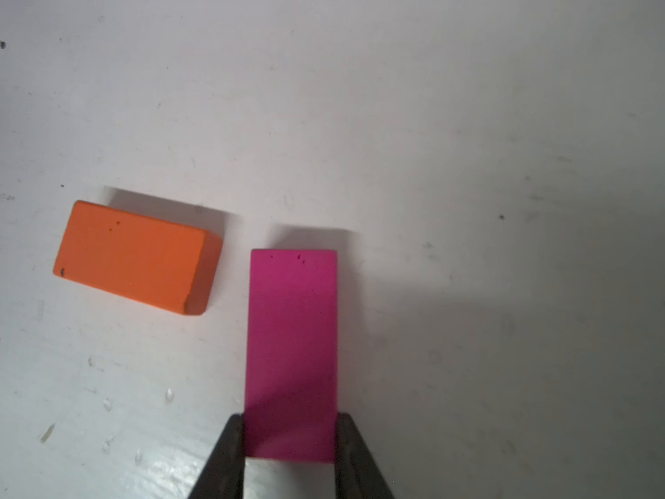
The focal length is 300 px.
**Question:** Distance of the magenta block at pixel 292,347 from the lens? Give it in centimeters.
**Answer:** 9 cm.

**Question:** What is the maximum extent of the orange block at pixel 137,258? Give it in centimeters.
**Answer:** 6 cm.

